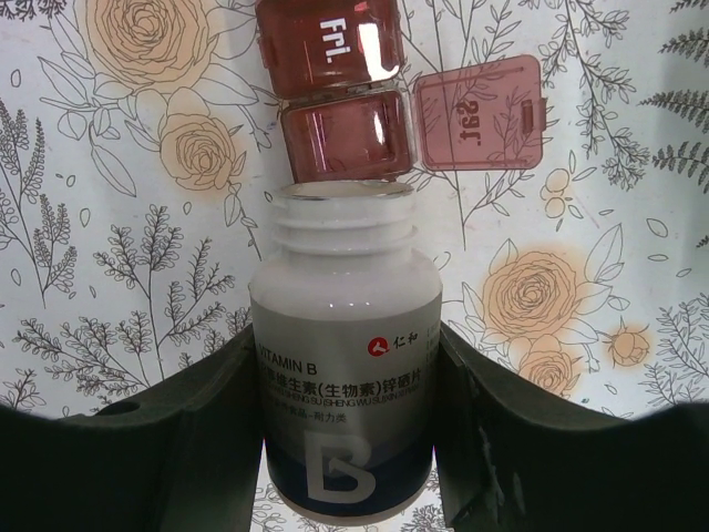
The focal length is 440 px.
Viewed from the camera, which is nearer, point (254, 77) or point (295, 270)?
point (295, 270)

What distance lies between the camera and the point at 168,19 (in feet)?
0.452

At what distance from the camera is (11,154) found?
0.147 m

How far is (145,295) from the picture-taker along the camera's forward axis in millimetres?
168

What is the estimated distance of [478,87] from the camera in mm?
115

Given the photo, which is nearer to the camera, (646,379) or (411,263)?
(411,263)

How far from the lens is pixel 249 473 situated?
0.366ft

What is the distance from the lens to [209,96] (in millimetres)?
146

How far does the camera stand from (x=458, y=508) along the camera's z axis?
100 mm

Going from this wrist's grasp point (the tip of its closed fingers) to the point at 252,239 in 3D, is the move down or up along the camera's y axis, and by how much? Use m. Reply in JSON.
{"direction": "up", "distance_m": 0.031}

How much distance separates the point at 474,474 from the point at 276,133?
12.2cm

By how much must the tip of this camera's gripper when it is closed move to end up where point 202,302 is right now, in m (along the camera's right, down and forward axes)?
(-0.059, -0.007, 0.021)

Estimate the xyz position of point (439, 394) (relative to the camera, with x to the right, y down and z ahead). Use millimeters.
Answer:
(23, 34, 119)

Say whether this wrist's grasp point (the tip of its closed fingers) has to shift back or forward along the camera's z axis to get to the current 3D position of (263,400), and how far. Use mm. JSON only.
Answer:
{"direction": "back", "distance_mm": 34}

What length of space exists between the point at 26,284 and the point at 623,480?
19.3 cm

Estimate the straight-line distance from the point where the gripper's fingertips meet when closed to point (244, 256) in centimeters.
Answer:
5.0

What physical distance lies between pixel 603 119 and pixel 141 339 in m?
0.197

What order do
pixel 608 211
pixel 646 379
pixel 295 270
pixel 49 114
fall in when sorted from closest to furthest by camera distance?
pixel 295 270, pixel 49 114, pixel 608 211, pixel 646 379

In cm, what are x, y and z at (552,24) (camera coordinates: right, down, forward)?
(6.7, -8.4, 14.7)

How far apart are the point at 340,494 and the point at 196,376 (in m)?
0.047

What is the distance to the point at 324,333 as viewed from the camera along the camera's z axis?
0.095 meters

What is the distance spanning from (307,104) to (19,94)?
3.84 inches

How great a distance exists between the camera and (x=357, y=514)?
0.110m

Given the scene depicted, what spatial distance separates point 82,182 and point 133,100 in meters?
0.035

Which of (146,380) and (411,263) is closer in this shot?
(411,263)

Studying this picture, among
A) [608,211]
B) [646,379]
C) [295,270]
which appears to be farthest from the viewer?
[646,379]

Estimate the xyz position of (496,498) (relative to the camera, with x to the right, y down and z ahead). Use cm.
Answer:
(2.4, 3.9, 7.4)
